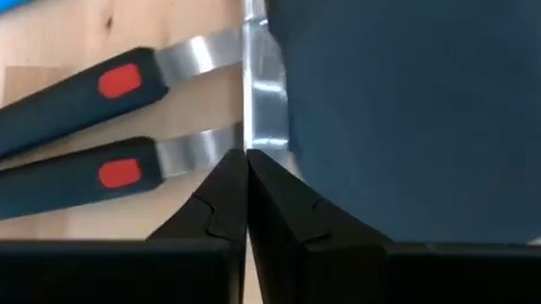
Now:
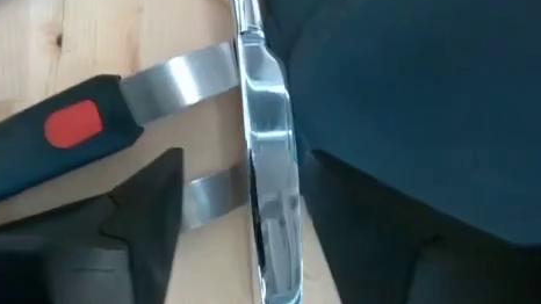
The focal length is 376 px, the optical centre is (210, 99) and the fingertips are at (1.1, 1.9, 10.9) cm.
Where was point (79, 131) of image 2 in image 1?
[124, 86]
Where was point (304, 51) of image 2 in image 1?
[298, 36]
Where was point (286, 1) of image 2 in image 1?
out of view
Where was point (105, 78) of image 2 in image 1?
[143, 49]
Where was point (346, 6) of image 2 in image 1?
[330, 2]
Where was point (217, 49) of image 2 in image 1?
[228, 32]
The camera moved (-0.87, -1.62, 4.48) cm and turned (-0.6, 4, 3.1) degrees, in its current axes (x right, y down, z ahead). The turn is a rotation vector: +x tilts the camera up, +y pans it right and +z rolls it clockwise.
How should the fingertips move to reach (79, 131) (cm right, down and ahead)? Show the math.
Same point in image 1: (124, 86)
Lens distortion: small
Corrected for the turn = (124, 86) rotated by (0.6, -4, -3.1) degrees = (95, 87)
Parallax in y = 87 − 131 = -44 px
Pixels from centre = 87 − 99 = -12 px
Depth = (focal length × move down − pixels from centre × move ahead) / parallax = (376 × (-1.62) − (-12) × 4.48) / (-44) = (-609.12 − (-53.76)) / (-44) = -555.36 / (-44) = 12.6 cm
Right of the camera = (x − centre x) × depth / focal length = (79 − 210) × 12.6 / 376 = -4.4 cm
Down from the camera = (y − centre y) × depth / focal length = (131 − 99) × 12.6 / 376 = 1.1 cm
From the fingertips = (right, down, depth) − fingertips = (-4.4, 1.1, 12.6) − (1.1, 1.9, 10.9) = (-5.5, -0.8, 1.7) cm
Between the fingers? no
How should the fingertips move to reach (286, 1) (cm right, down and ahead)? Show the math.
Same point in image 1: out of view, so can't triangulate
Estimated depth ≈ 14.3 cm
Right of the camera = (x − centre x) × depth / focal length = (286 − 210) × 14.3 / 376 = 2.9 cm
Down from the camera = (y − centre y) × depth / focal length = (1 − 99) × 14.3 / 376 = -3.7 cm
From the fingertips = (right, down, depth) − fingertips = (2.9, -3.7, 14.3) − (1.1, 1.9, 10.9) = (1.8, -5.6, 3.4) cm
Between the fingers? no
